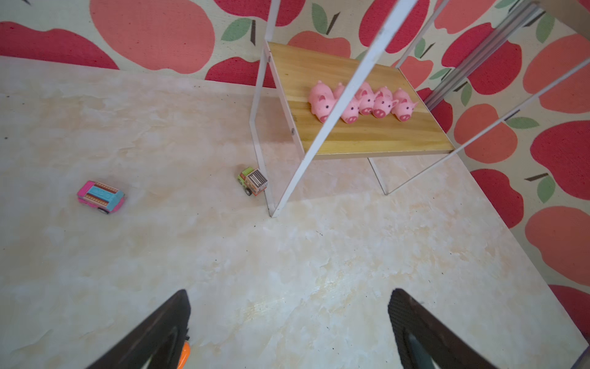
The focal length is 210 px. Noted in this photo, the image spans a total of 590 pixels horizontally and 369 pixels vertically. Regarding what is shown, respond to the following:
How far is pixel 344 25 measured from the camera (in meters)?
0.475

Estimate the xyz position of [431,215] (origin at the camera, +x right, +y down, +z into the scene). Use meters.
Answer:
(0.339, 0.080, 0.495)

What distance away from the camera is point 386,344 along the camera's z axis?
319mm

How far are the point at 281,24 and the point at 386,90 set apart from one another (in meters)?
0.272

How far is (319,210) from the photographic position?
1.294 ft

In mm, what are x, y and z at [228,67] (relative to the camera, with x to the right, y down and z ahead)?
(-141, -240, 469)

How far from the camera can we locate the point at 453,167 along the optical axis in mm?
634

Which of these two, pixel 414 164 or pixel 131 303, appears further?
pixel 414 164

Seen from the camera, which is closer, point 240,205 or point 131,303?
point 131,303

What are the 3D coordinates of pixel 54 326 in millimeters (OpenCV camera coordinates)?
(-247, 143, 215)

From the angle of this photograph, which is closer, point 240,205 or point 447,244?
point 240,205

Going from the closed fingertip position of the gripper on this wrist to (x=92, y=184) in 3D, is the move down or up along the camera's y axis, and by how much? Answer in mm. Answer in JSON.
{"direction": "up", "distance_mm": 45}

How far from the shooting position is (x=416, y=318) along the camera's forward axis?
0.074 m

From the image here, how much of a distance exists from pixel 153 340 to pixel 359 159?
19.37 inches

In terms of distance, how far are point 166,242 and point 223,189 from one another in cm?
10.9

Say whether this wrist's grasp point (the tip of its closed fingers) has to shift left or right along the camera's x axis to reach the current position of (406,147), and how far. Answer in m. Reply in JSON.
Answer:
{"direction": "right", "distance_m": 0.169}

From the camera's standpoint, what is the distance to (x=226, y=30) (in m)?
0.408

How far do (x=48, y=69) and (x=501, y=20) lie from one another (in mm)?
1071

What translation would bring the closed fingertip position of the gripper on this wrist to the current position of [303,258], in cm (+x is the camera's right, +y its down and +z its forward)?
(2.2, 7.0, 24.6)

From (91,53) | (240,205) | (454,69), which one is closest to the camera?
(240,205)

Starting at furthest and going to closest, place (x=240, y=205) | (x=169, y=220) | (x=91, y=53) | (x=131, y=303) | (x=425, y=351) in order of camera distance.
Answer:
(x=91, y=53)
(x=240, y=205)
(x=169, y=220)
(x=131, y=303)
(x=425, y=351)

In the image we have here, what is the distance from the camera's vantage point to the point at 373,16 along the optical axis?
1.567 ft

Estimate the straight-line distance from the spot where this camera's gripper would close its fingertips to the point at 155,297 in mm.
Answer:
245

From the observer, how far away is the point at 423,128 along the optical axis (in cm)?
34.5

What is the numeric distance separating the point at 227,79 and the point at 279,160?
0.235 meters

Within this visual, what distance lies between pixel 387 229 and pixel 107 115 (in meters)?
0.552

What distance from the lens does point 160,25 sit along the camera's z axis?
0.370 meters
